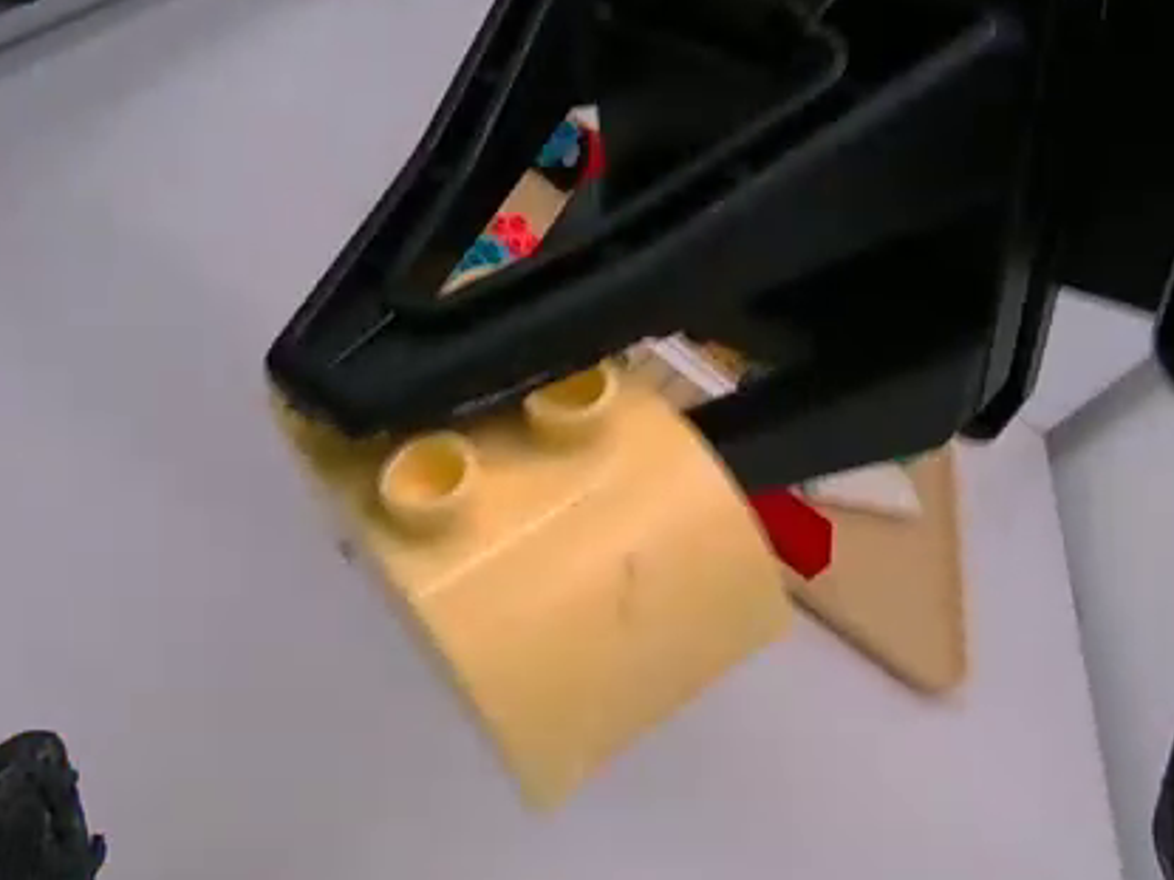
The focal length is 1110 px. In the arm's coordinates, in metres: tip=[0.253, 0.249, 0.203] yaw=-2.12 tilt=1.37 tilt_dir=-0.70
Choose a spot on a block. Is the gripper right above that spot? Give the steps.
Block: at (601, 584)
Spot straight below the gripper: (574, 823)
Error right in the image ≈ -0.007 m (measured parallel to the ground, though from here the point appears right of the landing spot)
Error up in the image ≈ 0.015 m
Image right, in the arm's axes = (cos(yaw), sin(yaw)) = (cos(-2.12), sin(-2.12)) = (-0.522, -0.853)
Image up, in the arm's axes = (-sin(yaw), cos(yaw)) = (0.853, -0.522)
Move = error right × image right + error up × image up = -0.007 × (-0.522, -0.853) + 0.015 × (0.853, -0.522) = (0.016, -0.002) m
Goal = tip + move = (0.253, 0.249) + (0.016, -0.002) = (0.269, 0.247) m
Length of the move = √(0.016² + (-0.002)²) = 0.016 m
Lined up (within 0.02 m)? 0.016 < 0.02, so yes
